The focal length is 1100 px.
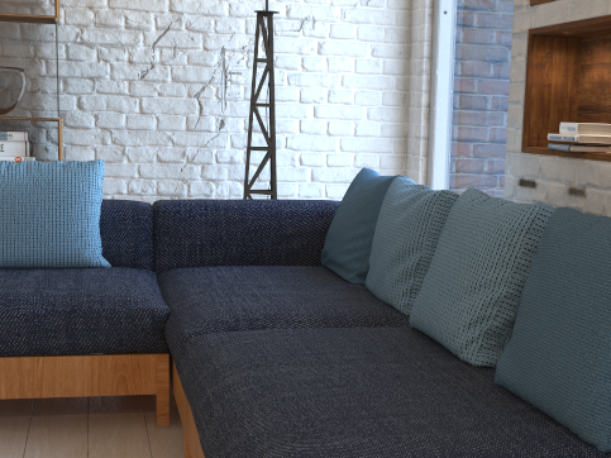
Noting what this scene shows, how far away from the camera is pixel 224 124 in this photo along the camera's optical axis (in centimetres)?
521

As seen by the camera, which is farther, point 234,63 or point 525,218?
point 234,63

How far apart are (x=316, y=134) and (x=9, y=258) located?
1817 millimetres

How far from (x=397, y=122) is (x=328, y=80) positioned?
39 cm

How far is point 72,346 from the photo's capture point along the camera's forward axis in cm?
339

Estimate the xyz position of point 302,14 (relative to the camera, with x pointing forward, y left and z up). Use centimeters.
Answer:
(523, 0, 98)

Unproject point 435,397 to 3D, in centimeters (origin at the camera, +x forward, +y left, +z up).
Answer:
(219, -26, -34)

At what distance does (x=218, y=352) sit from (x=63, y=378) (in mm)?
885

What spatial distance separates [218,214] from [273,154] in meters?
0.69

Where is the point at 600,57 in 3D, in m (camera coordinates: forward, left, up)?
(3.29, -0.88, 0.51)

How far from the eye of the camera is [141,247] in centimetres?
419

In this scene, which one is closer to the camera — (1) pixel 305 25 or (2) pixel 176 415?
(2) pixel 176 415

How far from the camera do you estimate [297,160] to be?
5.29 meters

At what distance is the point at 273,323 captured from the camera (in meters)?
3.11

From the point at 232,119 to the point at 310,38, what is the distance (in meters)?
0.52

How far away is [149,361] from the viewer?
3449 mm

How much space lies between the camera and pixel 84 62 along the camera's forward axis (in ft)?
16.6

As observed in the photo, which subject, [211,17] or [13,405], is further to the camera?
[211,17]

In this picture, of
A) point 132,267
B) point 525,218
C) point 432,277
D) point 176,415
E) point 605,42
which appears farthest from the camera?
point 132,267

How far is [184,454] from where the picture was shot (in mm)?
3078

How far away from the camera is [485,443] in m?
1.87

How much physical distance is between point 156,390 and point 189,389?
0.81 meters

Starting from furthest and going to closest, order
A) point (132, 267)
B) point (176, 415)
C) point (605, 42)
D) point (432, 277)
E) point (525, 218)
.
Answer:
point (132, 267) → point (176, 415) → point (605, 42) → point (432, 277) → point (525, 218)
